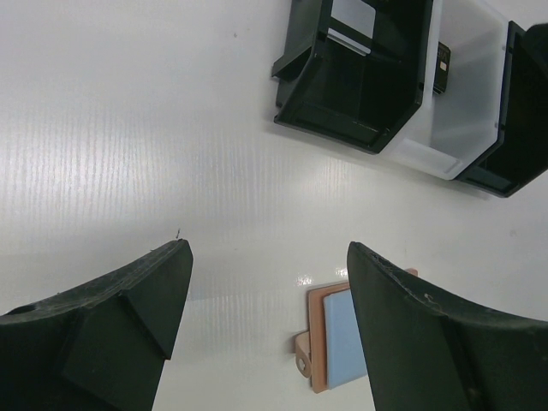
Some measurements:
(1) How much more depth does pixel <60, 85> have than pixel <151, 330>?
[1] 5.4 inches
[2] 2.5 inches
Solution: [1]
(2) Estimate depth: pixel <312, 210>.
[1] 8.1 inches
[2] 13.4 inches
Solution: [2]
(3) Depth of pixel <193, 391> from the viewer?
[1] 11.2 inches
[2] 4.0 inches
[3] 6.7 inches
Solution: [1]
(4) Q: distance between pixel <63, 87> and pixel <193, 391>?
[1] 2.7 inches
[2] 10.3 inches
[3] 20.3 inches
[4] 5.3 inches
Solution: [2]
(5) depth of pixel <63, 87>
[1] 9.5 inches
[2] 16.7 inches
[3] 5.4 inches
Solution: [1]
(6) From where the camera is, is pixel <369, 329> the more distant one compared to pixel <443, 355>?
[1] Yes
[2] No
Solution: [1]
